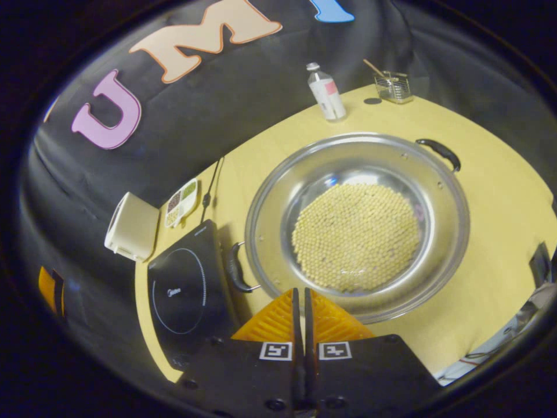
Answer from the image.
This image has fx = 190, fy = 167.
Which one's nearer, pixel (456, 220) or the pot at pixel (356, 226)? Pixel (456, 220) is closer.
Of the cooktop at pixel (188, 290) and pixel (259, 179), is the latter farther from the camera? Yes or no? yes
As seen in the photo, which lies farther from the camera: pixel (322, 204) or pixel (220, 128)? I think pixel (220, 128).
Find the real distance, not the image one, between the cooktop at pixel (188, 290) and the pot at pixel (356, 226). The distance is about 0.306 m.
